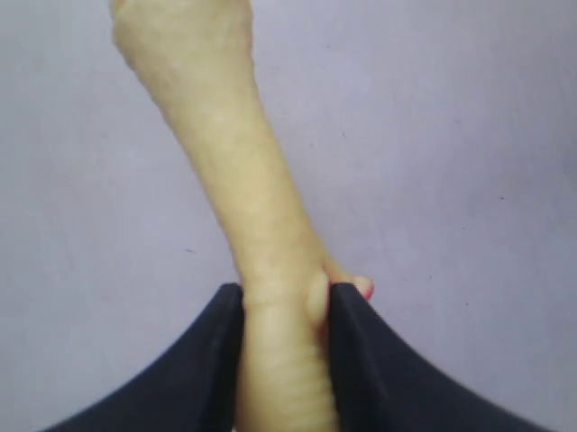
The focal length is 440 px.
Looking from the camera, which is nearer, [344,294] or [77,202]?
[344,294]

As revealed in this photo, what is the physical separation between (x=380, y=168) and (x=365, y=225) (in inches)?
1.28

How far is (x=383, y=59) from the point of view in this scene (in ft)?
0.800

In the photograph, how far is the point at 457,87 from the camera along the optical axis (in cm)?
24.3

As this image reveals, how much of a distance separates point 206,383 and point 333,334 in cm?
4.2

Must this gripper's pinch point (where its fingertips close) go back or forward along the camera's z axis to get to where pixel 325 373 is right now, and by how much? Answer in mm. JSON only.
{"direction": "back", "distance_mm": 18}

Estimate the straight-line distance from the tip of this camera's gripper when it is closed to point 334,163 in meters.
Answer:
0.139

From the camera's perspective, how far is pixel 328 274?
0.118 m

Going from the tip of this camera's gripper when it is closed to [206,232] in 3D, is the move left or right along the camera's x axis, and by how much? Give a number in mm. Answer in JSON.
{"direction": "left", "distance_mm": 45}

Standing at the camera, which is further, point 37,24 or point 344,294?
point 37,24

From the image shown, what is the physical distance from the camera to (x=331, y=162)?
247mm

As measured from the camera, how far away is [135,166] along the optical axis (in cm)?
24.9

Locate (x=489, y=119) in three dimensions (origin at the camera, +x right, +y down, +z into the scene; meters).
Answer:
(0.110, -0.042, 0.243)

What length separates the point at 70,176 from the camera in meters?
0.250

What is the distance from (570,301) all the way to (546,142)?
0.087 m

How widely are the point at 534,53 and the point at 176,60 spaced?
215mm

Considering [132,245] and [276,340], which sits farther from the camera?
[132,245]

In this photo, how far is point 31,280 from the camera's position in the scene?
0.251 metres

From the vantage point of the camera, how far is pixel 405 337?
0.247m

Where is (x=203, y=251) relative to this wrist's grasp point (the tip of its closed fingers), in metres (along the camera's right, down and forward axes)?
(-0.046, -0.001, 0.128)

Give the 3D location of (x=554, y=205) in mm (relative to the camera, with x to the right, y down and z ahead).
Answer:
(145, 5, 244)

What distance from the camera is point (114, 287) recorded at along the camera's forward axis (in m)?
0.250

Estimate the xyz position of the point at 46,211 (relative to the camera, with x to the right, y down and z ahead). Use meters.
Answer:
(-0.135, 0.008, 0.251)

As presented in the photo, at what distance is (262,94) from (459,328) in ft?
0.553

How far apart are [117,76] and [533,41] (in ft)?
0.746
